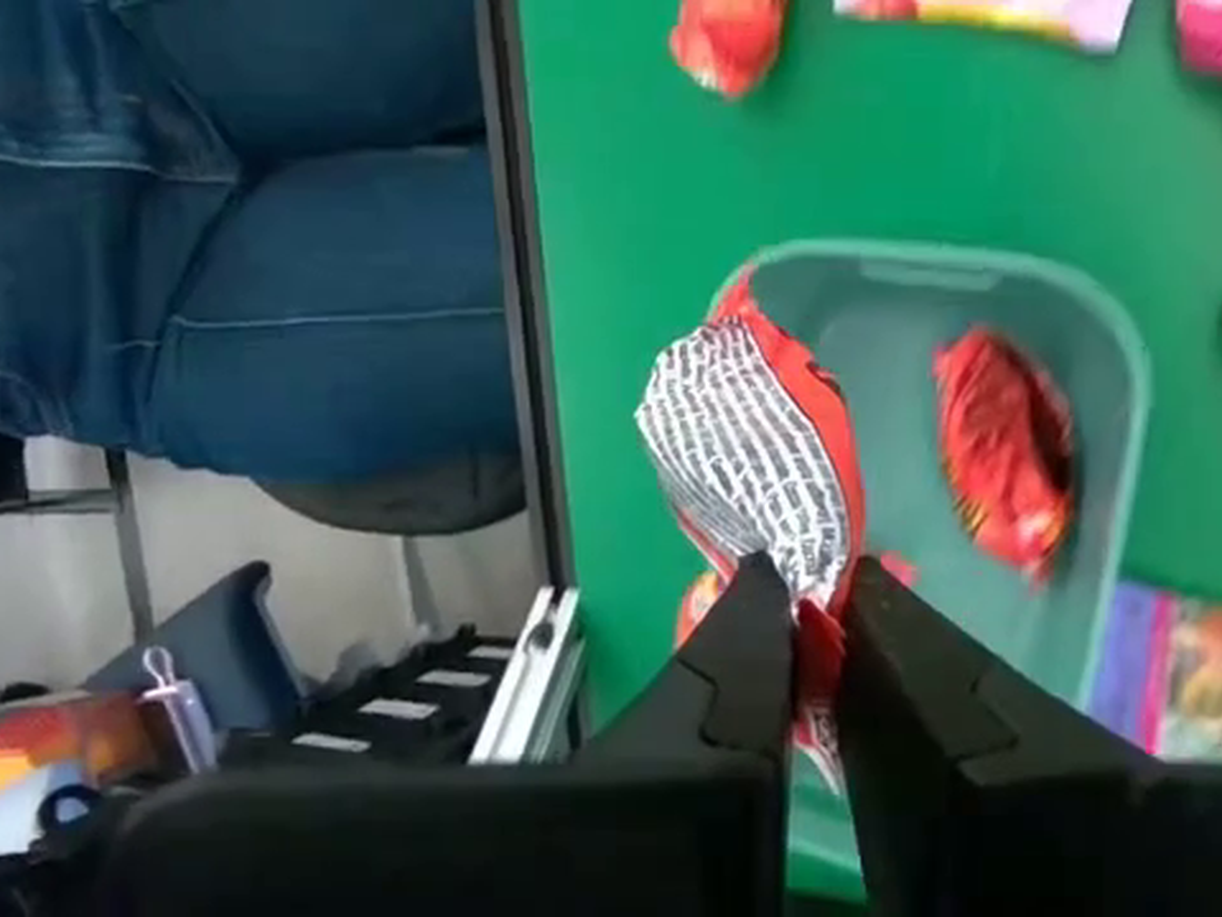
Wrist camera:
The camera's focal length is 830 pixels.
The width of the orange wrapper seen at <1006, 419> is 3 centimetres.
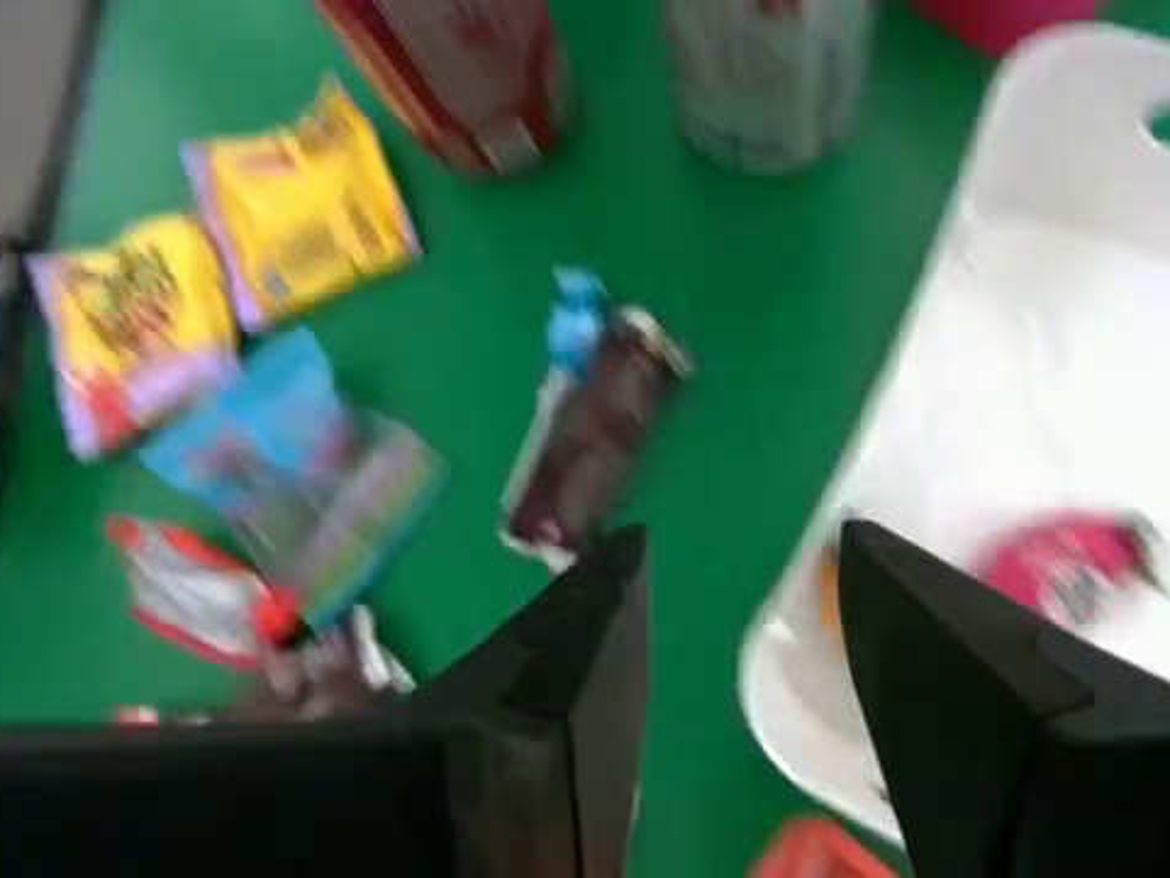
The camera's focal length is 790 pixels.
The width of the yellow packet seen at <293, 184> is 7 centimetres.
